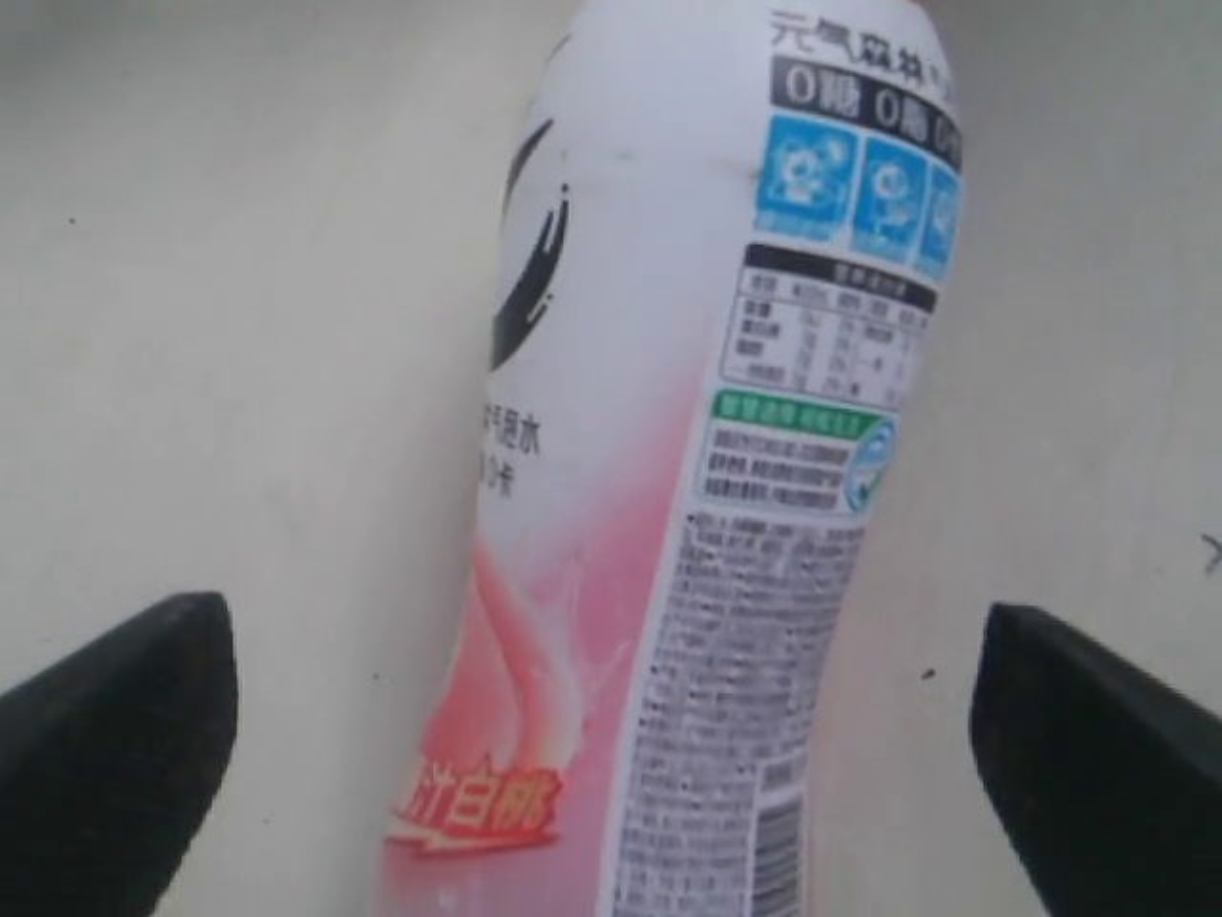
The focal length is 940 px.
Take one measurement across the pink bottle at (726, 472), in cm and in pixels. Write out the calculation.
Physical span ≈ 5.6 cm
Opposite edges: (483, 428), (874, 500)
Span in pixels = √((874 − 483)² + (500 − 428)²) = 398 px
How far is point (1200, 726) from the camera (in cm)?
8.8
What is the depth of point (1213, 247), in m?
0.17
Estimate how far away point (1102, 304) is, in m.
0.17
